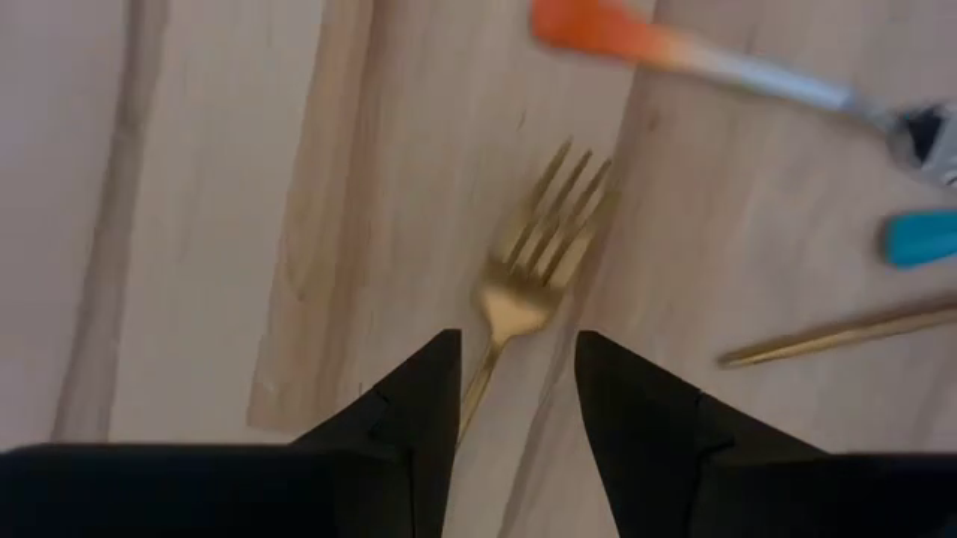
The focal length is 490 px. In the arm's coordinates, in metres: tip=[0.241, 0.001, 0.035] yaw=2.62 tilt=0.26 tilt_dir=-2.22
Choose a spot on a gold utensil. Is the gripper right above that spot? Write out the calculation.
Gold utensil: pixel (894, 323)
Where the gripper would land: (508, 318)
Error right in the image ≈ 0.135 m
Error up in the image ≈ -0.004 m
Image right, in the arm's axes = (cos(yaw), sin(yaw)) = (cos(2.62), sin(2.62)) = (-0.867, 0.498)
Image up, in the arm's axes = (-sin(yaw), cos(yaw)) = (-0.498, -0.867)
Move = error right * image right + error up * image up = 0.135 * (-0.867, 0.498) + (-0.004) * (-0.498, -0.867) = (-0.115, 0.071) m
Goal = tip + move = (0.241, 0.001) + (-0.115, 0.071) = (0.126, 0.072) m
Length of the move = sqrt((-0.115)^2 + 0.071^2) = 0.135 m
Lined up (within 0.02 m)? 0.135 >= 0.02, so no
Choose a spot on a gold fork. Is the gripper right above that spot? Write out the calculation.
Gold fork: pixel (536, 254)
Where the gripper would land: (508, 318)
Error right in the image ≈ 0.009 m
Error up in the image ≈ 0.021 m
Image right, in the arm's axes = (cos(yaw), sin(yaw)) = (cos(2.62), sin(2.62)) = (-0.867, 0.498)
Image up, in the arm's axes = (-sin(yaw), cos(yaw)) = (-0.498, -0.867)
Move = error right * image right + error up * image up = 0.009 * (-0.867, 0.498) + 0.021 * (-0.498, -0.867) = (-0.018, -0.014) m
Goal = tip + move = (0.241, 0.001) + (-0.018, -0.014) = (0.223, -0.013) m
Length of the move = sqrt((-0.018)^2 + (-0.014)^2) = 0.023 m
Lined up (within 0.02 m)? 0.023 >= 0.02, so no
